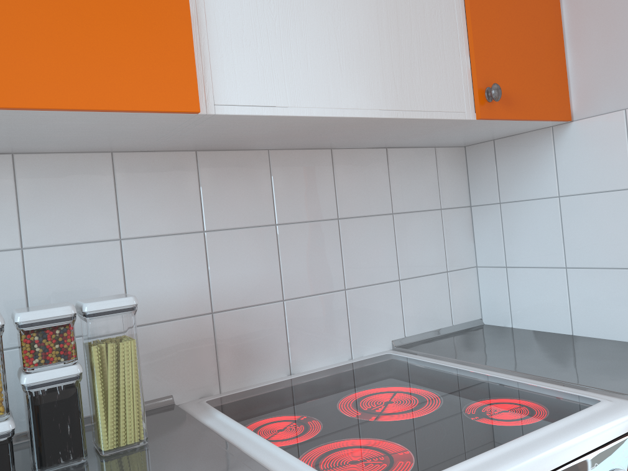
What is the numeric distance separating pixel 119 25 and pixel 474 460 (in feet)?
2.67

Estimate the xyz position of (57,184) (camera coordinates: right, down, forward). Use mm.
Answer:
(-512, -102, 1084)

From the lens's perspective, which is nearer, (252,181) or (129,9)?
(129,9)

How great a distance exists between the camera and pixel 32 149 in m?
1.03

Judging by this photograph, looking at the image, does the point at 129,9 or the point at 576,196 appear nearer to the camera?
the point at 129,9

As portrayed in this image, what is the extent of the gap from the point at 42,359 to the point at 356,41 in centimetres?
79

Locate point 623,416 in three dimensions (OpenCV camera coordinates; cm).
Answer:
(51, 30, 92)

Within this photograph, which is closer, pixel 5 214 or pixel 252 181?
pixel 5 214

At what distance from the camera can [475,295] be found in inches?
67.3

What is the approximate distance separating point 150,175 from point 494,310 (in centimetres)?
108

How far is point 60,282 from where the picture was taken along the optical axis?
3.54 ft

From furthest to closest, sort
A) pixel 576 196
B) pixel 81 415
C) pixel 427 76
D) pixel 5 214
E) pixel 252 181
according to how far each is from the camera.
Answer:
pixel 576 196 → pixel 252 181 → pixel 427 76 → pixel 5 214 → pixel 81 415

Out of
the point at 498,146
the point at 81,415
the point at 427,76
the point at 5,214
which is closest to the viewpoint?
the point at 81,415

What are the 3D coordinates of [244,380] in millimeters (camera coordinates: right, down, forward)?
(-162, 338, 1285)

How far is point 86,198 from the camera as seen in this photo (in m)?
1.11

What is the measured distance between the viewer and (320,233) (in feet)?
4.64

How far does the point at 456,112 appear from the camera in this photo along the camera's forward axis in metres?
1.20

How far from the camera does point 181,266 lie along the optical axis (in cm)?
121

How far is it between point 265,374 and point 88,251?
500 mm

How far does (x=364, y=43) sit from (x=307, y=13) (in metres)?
0.13

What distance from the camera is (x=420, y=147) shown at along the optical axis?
162cm

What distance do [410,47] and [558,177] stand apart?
1.94ft

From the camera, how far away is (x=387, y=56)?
43.3 inches
